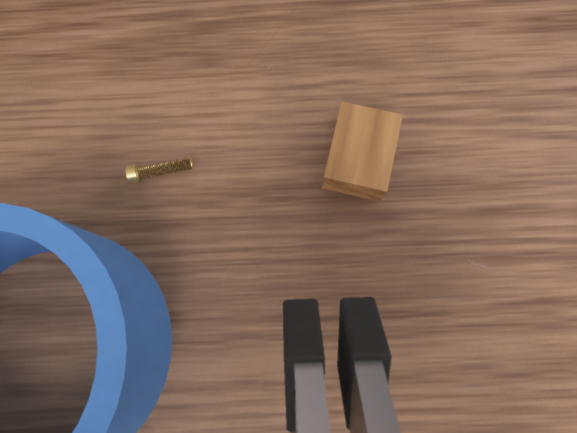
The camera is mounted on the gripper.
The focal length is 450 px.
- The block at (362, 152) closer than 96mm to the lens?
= nope
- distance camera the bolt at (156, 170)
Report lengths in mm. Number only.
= 184
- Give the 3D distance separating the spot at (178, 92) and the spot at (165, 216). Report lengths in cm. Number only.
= 5.6
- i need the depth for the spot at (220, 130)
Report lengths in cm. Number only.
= 19.3
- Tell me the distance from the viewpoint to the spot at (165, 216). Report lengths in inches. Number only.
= 7.3
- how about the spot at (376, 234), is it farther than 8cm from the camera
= yep
